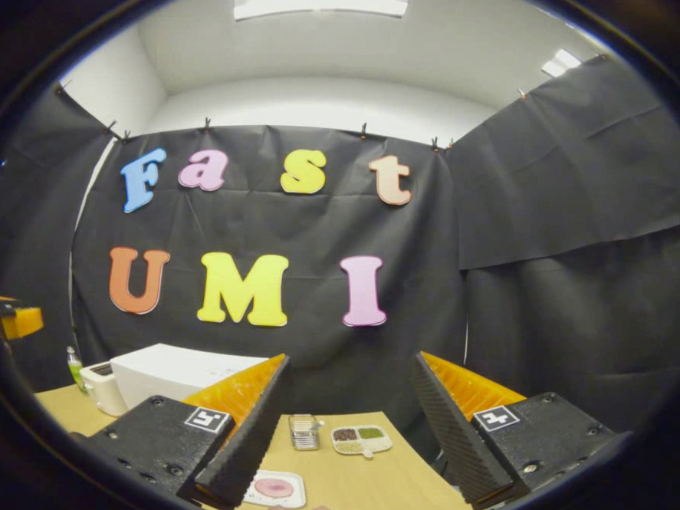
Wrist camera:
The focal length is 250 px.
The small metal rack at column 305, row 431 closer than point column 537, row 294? Yes
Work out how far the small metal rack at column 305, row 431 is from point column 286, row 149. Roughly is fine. Around 122 centimeters, point to point.
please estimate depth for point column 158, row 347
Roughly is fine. About 61 centimeters.
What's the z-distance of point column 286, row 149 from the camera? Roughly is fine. Its depth is about 103 centimeters.
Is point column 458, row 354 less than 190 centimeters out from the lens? Yes
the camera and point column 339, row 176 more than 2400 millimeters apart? No
